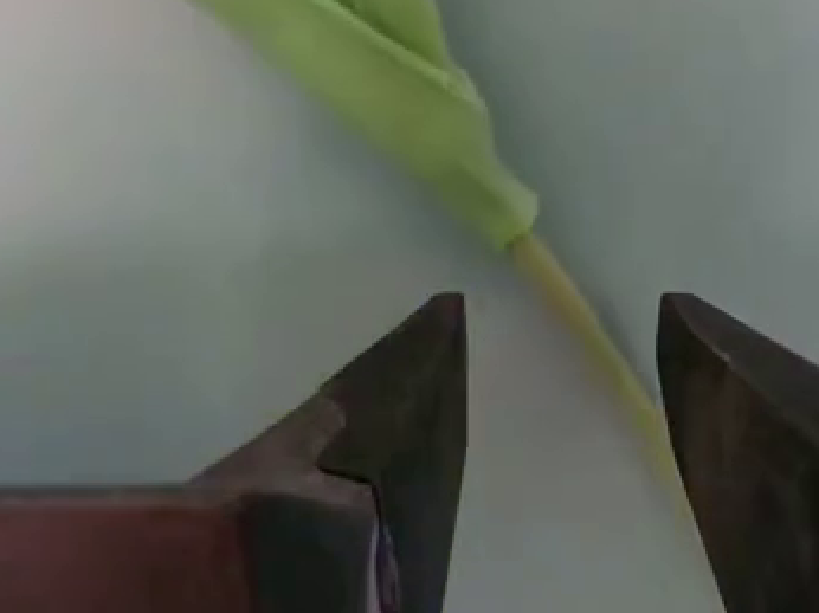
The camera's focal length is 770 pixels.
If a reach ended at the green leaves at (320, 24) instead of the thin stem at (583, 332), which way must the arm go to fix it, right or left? right
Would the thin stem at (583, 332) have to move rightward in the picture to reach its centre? no
